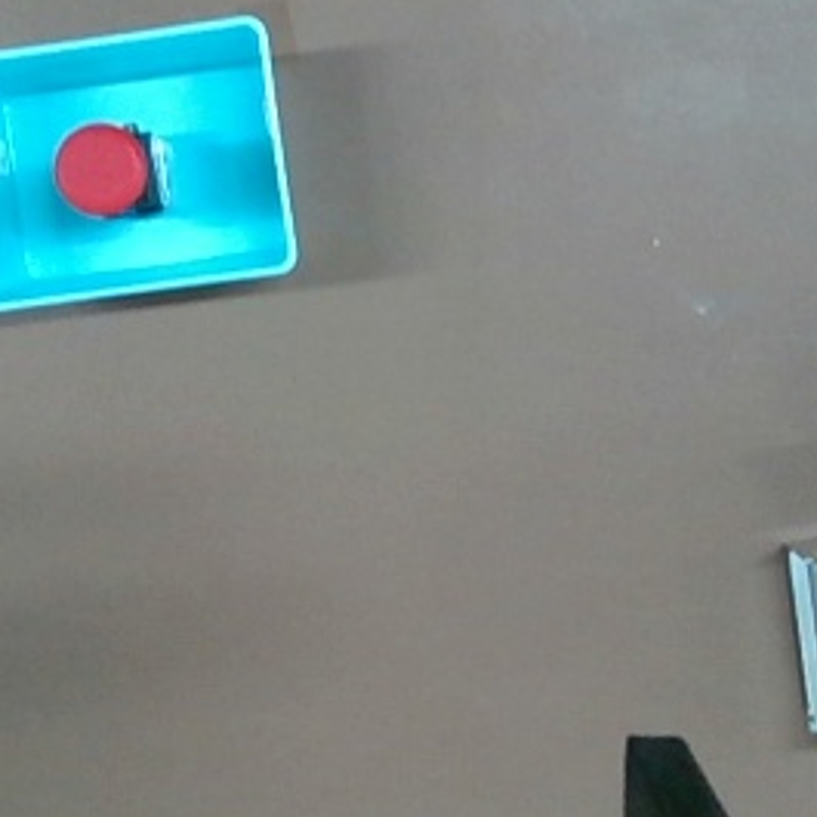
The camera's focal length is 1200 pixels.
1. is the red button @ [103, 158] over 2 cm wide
Yep
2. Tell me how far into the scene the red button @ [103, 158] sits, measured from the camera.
49.5 cm
